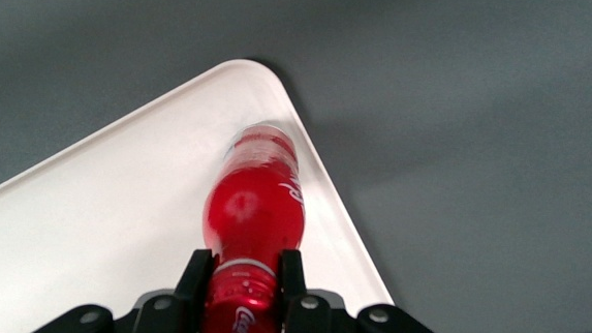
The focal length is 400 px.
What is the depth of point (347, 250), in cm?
30.7
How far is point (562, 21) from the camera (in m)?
0.275
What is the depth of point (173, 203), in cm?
30.8
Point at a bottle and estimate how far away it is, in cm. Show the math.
Location: (252, 212)
Opposite edges: (206, 244), (298, 247)
Size in pixels = √((298 − 206)² + (247 − 244)²) = 92 px
True size ≈ 4.1 cm
Depth = focal length × true size / size in pixels = 400 × 4.1 / 92 = 17.8 cm
